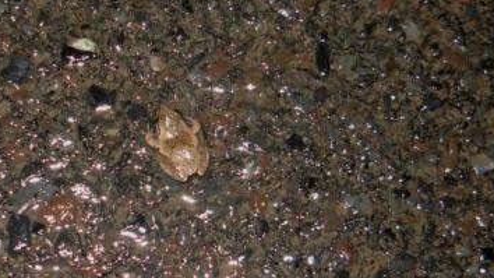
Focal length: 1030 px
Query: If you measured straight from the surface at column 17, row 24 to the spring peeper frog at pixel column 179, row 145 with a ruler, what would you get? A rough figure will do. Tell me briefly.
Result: About 8 centimeters apart.
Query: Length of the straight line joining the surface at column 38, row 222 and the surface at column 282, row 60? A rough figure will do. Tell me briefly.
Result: Somewhere around 11 centimeters.
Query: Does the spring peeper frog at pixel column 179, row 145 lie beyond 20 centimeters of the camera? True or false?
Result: true
